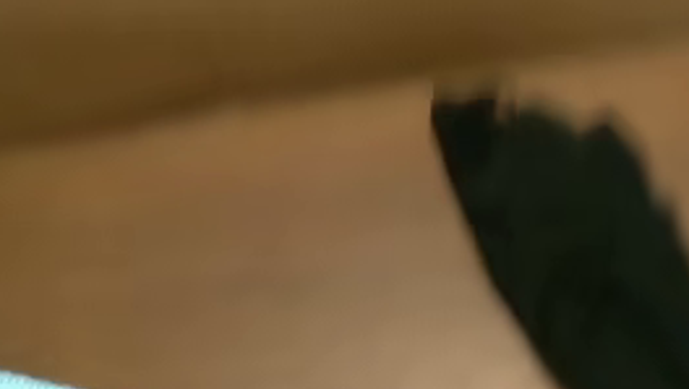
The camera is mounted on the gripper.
Looking through the camera, pixel (371, 301) is about 598 millimeters away.
In camera coordinates, pixel (580, 134) has a depth of 603 millimeters.
Measured from the camera, pixel (525, 223) is 566 millimeters away.
The distance from the camera to pixel (236, 181) is 665 millimeters.
Pixel (366, 116) sits 671 millimeters from the camera.
The estimated depth of pixel (173, 278) from the camera is 635 millimeters.
In this image, the depth of pixel (510, 100) is roughly 649 millimeters.
